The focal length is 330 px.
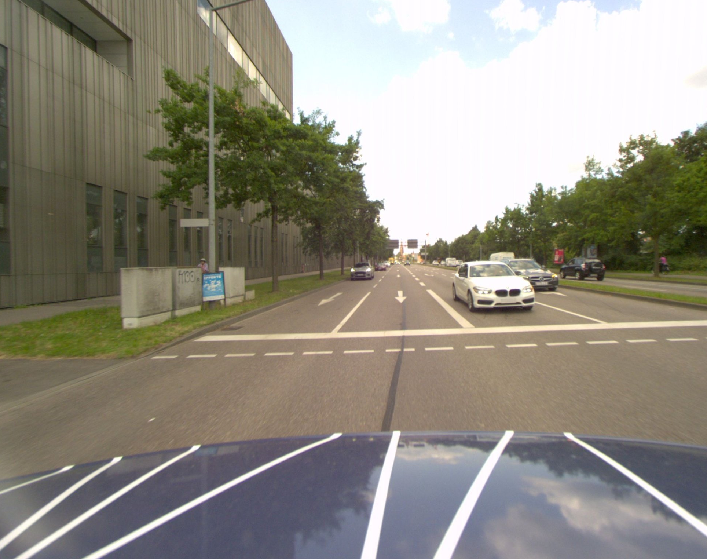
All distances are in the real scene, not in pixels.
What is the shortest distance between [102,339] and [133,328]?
0.59m

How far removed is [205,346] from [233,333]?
3.85ft

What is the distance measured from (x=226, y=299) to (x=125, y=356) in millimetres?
5506

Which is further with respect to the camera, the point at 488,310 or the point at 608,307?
the point at 608,307

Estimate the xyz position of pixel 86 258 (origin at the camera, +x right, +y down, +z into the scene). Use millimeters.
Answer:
(-10590, -893, 15141)

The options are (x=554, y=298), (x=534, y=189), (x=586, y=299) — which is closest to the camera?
(x=586, y=299)

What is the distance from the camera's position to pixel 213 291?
11134 mm

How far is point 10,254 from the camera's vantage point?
41.2ft

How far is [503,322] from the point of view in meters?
7.96

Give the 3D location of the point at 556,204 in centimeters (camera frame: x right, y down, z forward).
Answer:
(2143, -785, 3205)

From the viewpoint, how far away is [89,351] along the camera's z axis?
7.08 meters

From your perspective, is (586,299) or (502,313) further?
(586,299)

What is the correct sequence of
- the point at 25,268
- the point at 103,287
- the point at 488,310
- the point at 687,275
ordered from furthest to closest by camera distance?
the point at 687,275 → the point at 103,287 → the point at 25,268 → the point at 488,310

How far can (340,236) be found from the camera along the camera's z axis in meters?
32.2

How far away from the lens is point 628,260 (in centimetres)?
3372

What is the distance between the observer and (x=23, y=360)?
6.75 m

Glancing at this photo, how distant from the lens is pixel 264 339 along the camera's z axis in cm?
780

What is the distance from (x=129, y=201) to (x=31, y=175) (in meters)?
4.20

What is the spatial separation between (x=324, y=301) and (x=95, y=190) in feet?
34.7

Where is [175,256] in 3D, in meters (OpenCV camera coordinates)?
(-9.86, -1.36, 20.50)

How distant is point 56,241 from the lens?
13931 mm

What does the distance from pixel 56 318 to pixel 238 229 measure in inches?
720
